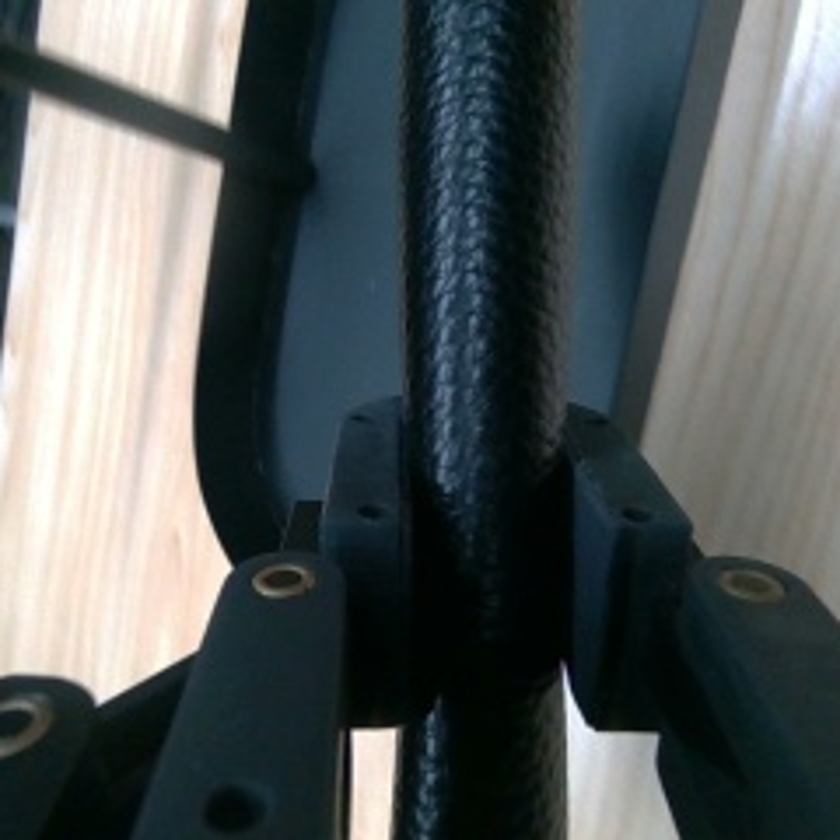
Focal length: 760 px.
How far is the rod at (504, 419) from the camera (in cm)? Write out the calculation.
Real size: about 1.9 cm
Edge pixels: (407, 419), (561, 420)
Size in pixels = sqrt((561 - 407)^2 + (420 - 419)^2) = 154 px
Distance = focal length * real size / size in pixels = 760 * 1.9 / 154 = 9.4 cm
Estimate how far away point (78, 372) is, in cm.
37.8
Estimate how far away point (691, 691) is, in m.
0.070
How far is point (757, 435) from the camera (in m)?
0.189
